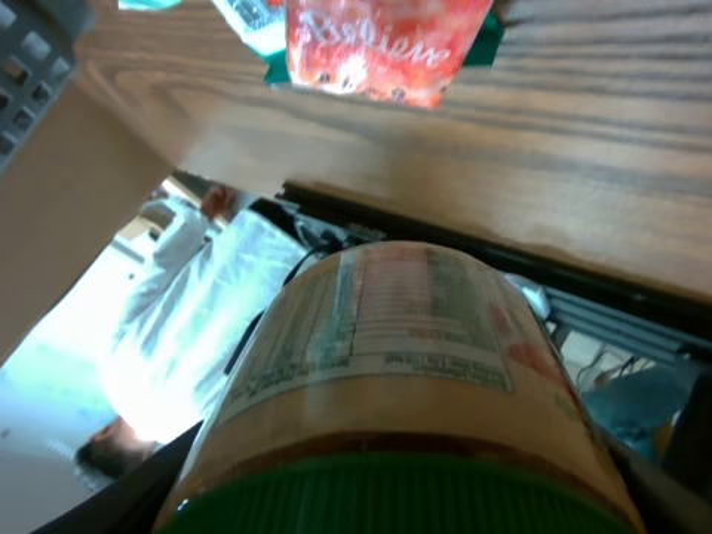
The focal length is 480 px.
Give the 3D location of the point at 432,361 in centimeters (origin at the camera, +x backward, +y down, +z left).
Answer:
(-6.7, 1.3, -1.1)

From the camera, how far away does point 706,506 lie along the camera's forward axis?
0.189 feet

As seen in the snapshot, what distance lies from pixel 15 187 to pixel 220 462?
2.558 feet

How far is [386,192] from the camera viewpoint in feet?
1.154

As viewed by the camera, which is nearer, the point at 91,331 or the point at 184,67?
the point at 184,67

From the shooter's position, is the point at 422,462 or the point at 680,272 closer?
the point at 422,462

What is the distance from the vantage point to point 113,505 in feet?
0.209

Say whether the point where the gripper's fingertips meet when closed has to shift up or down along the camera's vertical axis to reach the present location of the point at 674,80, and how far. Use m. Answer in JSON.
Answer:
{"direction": "up", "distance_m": 0.090}

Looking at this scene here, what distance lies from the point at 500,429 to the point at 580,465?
1.2cm

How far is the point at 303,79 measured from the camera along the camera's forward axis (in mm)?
161

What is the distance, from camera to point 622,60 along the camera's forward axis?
0.138 m

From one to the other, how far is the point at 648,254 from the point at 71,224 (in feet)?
2.550

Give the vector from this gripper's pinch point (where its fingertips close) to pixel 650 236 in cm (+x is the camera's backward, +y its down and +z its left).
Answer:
(-10.8, -4.8, -12.3)

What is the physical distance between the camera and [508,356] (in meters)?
0.072

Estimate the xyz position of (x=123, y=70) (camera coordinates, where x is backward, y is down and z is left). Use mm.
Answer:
(-489, -192, 226)

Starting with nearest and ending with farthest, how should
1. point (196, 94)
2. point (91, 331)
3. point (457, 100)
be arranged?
1. point (457, 100)
2. point (196, 94)
3. point (91, 331)

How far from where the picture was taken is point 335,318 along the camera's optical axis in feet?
0.260

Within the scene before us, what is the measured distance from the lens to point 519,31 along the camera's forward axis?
15.3 cm

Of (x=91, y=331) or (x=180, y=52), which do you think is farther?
(x=91, y=331)

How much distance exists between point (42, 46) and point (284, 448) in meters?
0.411

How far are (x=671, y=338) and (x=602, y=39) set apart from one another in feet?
0.558

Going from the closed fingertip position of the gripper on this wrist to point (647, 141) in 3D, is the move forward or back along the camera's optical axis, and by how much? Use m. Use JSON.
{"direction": "forward", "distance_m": 0.064}

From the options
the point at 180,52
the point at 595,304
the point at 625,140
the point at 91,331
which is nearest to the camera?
the point at 625,140

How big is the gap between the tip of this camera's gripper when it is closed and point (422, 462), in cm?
4.2

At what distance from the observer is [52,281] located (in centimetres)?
76.2

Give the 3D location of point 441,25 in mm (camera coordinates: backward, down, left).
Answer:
(-127, -65, -23)

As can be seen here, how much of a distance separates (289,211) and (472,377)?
428mm
